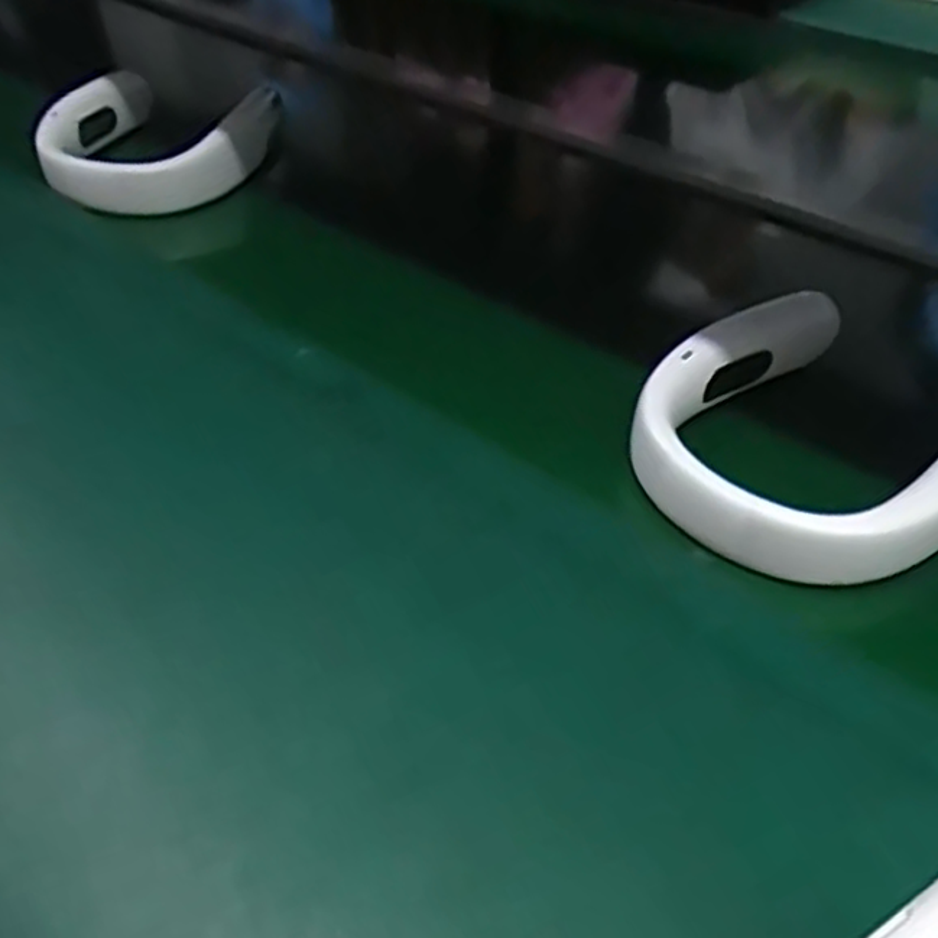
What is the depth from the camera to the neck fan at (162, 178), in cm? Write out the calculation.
Edge pixels: (34, 132), (266, 157)
Real size across the view ≈ 21.3 cm
Size in the image = sqrt((266 - 34)^2 + (157 - 132)^2) = 233 px
Focal length ≈ 870 px
Depth = focal length * real size / size in the image = 870 * 21.3 / 233 = 79.5 cm
